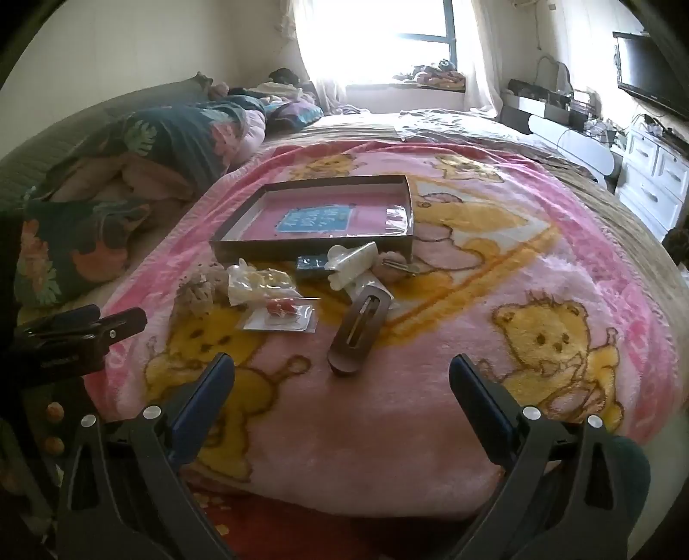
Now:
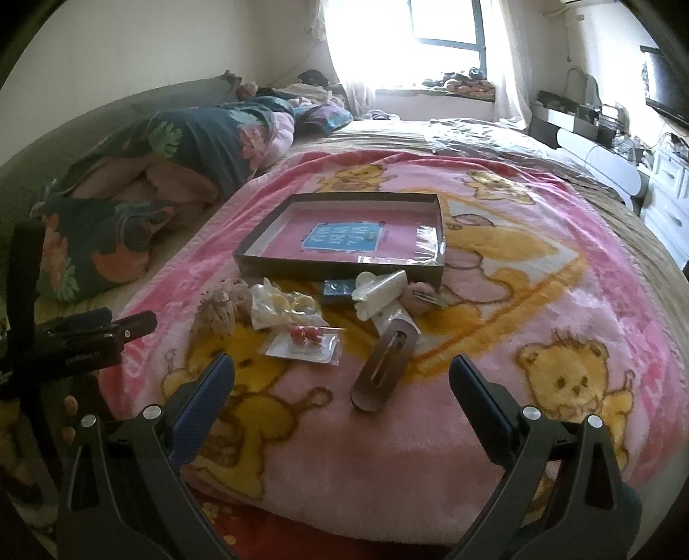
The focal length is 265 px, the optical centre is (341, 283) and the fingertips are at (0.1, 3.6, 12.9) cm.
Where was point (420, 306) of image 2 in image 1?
[391, 274]
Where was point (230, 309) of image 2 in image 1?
[207, 289]
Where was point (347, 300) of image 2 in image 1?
[320, 274]
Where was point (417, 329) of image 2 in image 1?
[389, 294]
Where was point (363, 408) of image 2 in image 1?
[341, 369]
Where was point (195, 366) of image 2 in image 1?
[176, 350]
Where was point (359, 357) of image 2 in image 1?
[334, 324]
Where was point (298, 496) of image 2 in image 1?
[284, 473]
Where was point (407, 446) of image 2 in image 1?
[388, 407]
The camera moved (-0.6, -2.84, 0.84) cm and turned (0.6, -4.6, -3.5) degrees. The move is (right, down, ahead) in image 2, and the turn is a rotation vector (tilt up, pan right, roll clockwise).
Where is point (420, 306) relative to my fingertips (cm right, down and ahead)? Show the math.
In image 1: (391, 274)
Lens distortion: small
With the camera's turn undone = (391, 274) rotated by (-0.6, 4.6, 3.5) degrees = (414, 280)
Parallax in y = 280 − 306 = -26 px
Pixels from centre = 280 − 283 = -3 px
Depth = (focal length × move down − pixels from centre × move ahead) ÷ parallax = (265 × (-2.84) − (-3) × 0.84) ÷ (-26) = (-752.6 − (-2.52)) ÷ (-26) = -750.08 ÷ (-26) = 28.8 cm
Right of the camera ≈ 8.8 cm
Down from the camera ≈ 2.6 cm
Offset = (right, down, depth) − fingertips = (8.8, 2.6, 28.8) − (0.1, 3.6, 12.9) = (8.7, -1.0, 15.9) cm
Between the fingers? no
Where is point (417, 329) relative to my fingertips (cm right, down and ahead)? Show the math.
In image 1: (389, 294)
Lens distortion: small
With the camera's turn undone = (389, 294) rotated by (-0.6, 4.6, 3.5) degrees = (410, 301)
Parallax in y = 301 − 329 = -28 px
Pixels from centre = 301 − 283 = 18 px
Depth = (focal length × move down − pixels from centre × move ahead) ÷ parallax = (265 × (-2.84) − 18 × 0.84) ÷ (-28) = (-752.6 − 15.12) ÷ (-28) = -767.72 ÷ (-28) = 27.4 cm
Right of the camera ≈ 8.1 cm
Down from the camera ≈ 4.9 cm
Offset = (right, down, depth) − fingertips = (8.1, 4.9, 27.4) − (0.1, 3.6, 12.9) = (8.0, 1.3, 14.5) cm
Between the fingers? no
